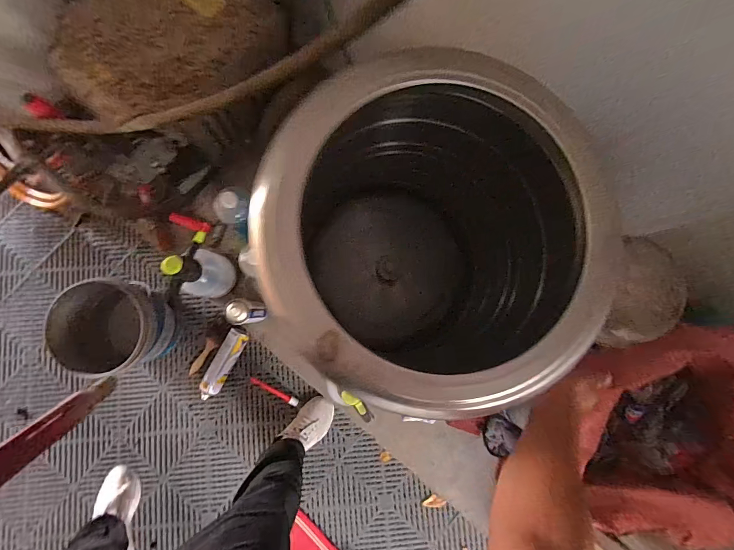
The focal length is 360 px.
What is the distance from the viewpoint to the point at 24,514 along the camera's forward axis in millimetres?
1098

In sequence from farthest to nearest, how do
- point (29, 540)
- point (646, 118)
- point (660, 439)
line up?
point (29, 540) → point (660, 439) → point (646, 118)

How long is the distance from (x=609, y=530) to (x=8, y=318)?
1846 millimetres

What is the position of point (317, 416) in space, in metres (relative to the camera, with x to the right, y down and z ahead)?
(-0.154, 0.446, 1.118)

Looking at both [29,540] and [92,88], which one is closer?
[92,88]

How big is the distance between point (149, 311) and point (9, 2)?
2.598 feet

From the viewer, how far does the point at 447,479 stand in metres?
1.09

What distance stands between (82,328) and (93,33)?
2.474 feet

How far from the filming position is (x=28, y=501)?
1101 mm

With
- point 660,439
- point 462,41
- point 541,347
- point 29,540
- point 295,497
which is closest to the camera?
point 541,347

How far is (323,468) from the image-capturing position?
1.15 m

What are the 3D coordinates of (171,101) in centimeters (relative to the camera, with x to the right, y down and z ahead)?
(-40.9, -36.4, 74.8)

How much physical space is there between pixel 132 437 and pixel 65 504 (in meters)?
0.27

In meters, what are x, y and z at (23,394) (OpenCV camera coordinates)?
(-1.096, 0.381, 1.137)

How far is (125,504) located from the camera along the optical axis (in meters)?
1.00

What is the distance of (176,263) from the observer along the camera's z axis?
2.588 feet

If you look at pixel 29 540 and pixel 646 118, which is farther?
pixel 29 540

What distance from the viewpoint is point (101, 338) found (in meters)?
1.05

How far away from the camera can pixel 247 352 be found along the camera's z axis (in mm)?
1175

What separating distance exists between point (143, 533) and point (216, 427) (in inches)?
14.26

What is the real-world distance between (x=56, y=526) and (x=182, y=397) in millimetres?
520

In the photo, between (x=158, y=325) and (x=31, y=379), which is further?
(x=31, y=379)

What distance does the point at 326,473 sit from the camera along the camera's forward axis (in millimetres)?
1148
